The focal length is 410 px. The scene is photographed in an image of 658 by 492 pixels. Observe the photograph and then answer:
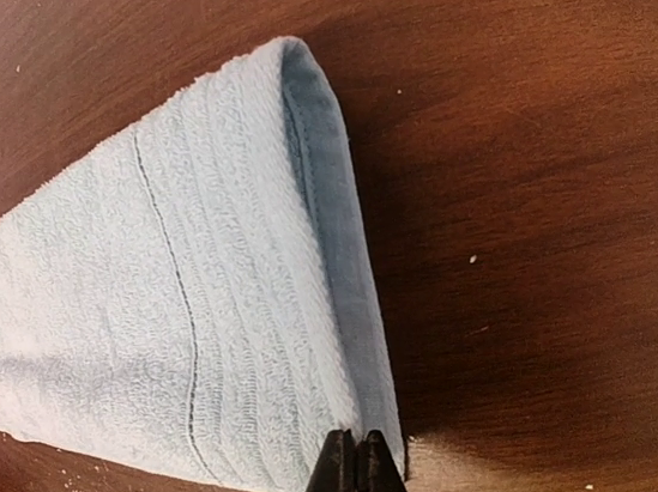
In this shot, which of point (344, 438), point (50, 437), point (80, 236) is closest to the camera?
point (344, 438)

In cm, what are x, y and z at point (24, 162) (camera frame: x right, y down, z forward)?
(-20.2, -5.3, 21.3)

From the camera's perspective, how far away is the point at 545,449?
0.102m

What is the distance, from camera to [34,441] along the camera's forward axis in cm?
21.7

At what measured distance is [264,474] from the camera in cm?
12.6

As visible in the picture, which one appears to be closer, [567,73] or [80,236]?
[567,73]

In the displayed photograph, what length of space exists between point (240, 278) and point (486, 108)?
0.303 feet

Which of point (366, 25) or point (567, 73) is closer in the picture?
point (567, 73)

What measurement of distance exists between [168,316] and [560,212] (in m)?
0.141

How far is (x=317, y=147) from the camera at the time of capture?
12.1 cm

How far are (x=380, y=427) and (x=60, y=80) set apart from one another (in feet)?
0.823

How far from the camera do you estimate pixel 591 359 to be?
0.319 feet

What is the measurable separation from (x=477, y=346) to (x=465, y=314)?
0.41 inches

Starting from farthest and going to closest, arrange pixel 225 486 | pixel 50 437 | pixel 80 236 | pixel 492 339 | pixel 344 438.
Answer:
pixel 50 437, pixel 80 236, pixel 225 486, pixel 492 339, pixel 344 438

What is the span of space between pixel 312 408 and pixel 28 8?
364mm

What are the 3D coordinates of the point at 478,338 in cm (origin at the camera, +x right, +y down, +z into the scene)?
(4.3, 2.7, 11.1)

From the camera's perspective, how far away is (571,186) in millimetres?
99

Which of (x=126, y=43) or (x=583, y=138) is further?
(x=126, y=43)

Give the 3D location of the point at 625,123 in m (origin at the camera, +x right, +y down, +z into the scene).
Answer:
(0.085, -0.035, 0.091)

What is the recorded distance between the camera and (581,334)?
3.89 inches

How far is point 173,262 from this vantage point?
0.142 metres

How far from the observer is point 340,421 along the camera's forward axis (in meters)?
0.105

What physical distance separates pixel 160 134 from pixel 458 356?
0.403ft
